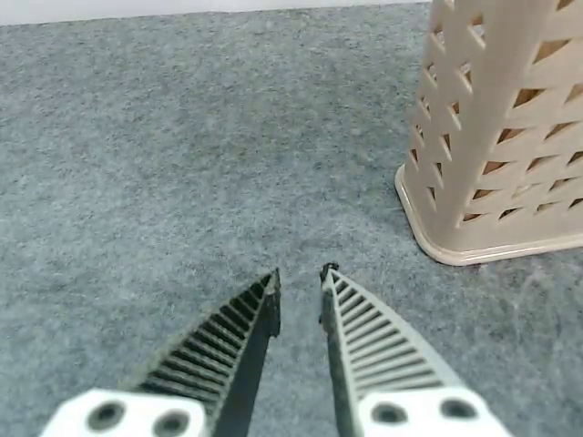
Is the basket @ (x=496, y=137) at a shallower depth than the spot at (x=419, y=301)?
Yes.
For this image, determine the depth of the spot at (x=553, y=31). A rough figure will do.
11 cm.
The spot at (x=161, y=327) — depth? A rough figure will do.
19 cm.
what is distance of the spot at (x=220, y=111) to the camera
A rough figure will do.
29 cm.
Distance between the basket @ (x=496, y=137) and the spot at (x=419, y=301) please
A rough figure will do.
8 cm.
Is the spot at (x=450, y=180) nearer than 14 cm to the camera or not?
No.
